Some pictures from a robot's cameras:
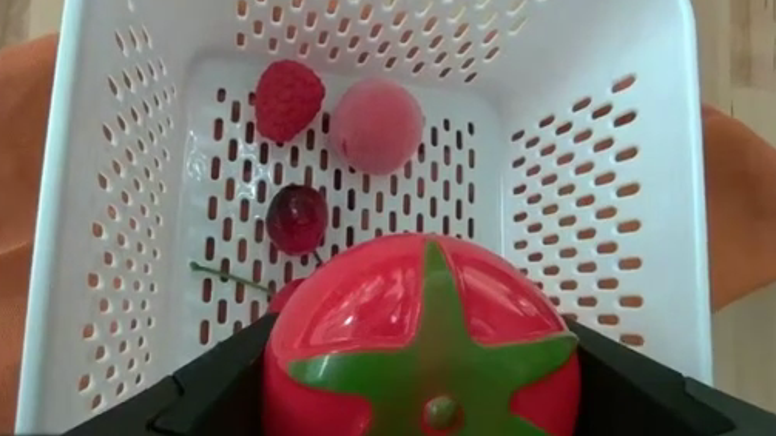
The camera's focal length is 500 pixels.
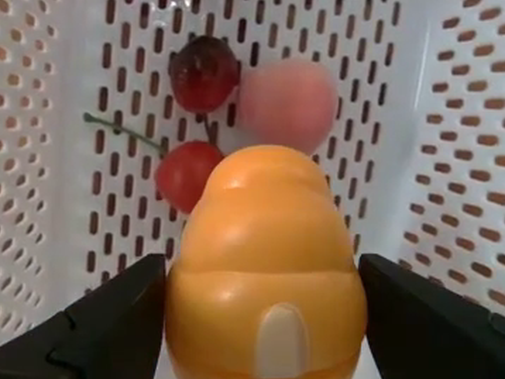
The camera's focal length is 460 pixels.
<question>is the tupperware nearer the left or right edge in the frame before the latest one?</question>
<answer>left</answer>
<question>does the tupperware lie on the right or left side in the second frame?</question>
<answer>right</answer>
